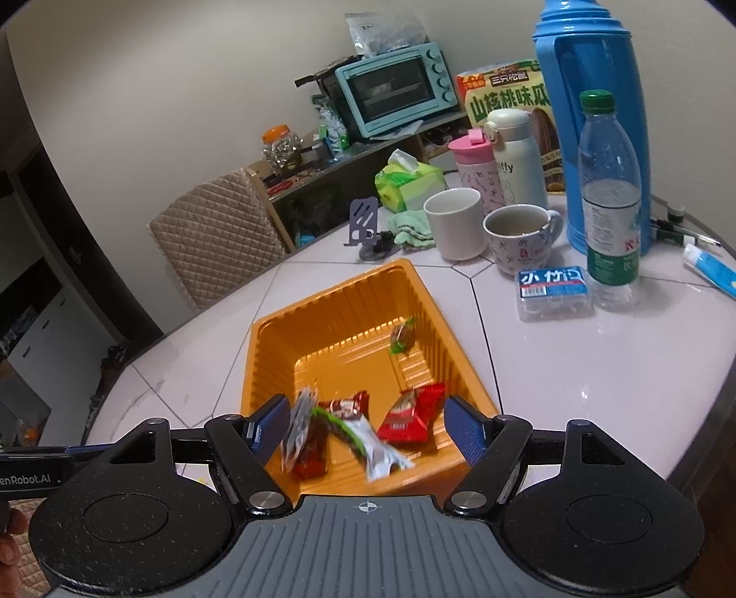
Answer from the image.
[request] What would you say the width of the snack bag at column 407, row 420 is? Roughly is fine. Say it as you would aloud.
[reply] thirty-seven millimetres
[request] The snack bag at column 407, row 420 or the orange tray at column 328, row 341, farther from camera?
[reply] the orange tray
